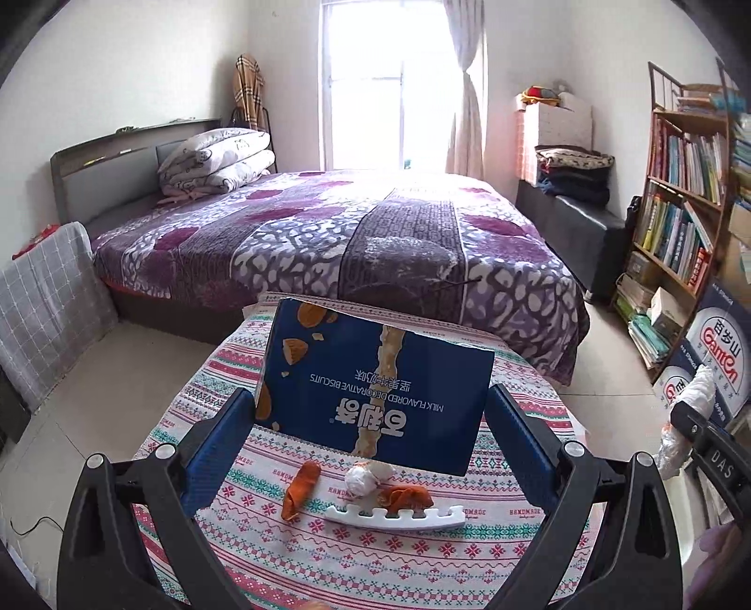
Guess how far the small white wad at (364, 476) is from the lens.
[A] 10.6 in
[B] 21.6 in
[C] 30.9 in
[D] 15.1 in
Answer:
[A] 10.6 in
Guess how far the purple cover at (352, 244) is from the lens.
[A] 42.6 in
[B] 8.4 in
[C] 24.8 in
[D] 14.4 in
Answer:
[C] 24.8 in
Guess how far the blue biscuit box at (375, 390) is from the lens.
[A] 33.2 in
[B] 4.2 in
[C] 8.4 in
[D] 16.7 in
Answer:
[B] 4.2 in
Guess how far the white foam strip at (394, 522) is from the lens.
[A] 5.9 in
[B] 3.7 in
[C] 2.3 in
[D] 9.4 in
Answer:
[D] 9.4 in
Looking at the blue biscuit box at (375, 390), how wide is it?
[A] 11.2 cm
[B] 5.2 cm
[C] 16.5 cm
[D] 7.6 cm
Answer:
[B] 5.2 cm
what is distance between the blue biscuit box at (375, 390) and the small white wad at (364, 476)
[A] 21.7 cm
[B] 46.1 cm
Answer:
[A] 21.7 cm
